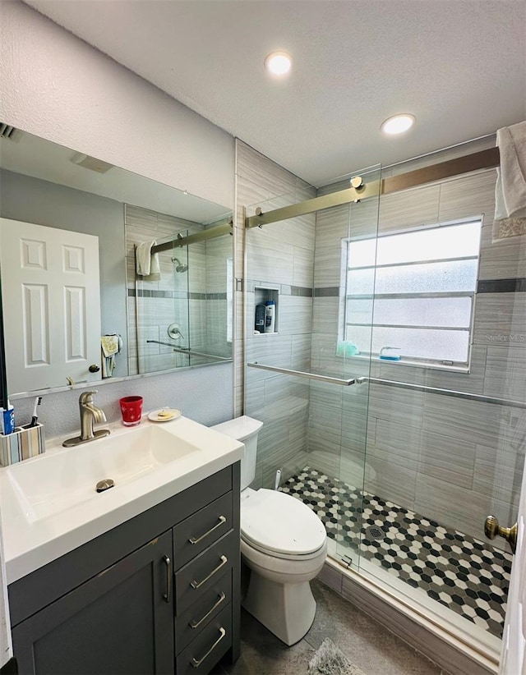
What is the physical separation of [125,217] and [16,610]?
1316 mm

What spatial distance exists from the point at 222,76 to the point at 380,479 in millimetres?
2600

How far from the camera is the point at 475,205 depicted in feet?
5.67

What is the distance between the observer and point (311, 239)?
86.7 inches

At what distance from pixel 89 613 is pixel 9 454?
1.76 feet

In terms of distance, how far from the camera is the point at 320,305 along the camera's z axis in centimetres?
227

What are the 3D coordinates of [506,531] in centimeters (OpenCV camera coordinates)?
(58, 46, 68)

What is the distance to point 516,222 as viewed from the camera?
1164 millimetres

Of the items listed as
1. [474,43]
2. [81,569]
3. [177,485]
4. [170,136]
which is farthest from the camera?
[170,136]

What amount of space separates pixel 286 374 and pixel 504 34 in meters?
1.80

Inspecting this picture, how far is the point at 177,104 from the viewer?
1.40 metres

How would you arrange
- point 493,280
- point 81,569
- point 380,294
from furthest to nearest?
1. point 380,294
2. point 493,280
3. point 81,569

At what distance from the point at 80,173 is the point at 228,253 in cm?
81

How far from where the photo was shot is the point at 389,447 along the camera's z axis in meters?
2.12

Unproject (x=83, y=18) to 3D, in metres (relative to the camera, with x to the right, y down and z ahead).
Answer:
(-0.63, -1.12, 1.01)

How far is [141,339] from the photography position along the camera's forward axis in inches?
53.8

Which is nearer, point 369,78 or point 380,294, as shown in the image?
point 369,78

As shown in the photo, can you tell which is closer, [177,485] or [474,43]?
[177,485]

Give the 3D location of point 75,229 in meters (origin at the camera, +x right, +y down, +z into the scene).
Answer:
(-0.75, -0.43, 1.14)

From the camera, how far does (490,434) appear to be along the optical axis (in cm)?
172

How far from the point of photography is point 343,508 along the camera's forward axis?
1.85 meters

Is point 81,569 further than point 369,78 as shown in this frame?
No

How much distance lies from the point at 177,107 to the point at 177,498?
5.61ft
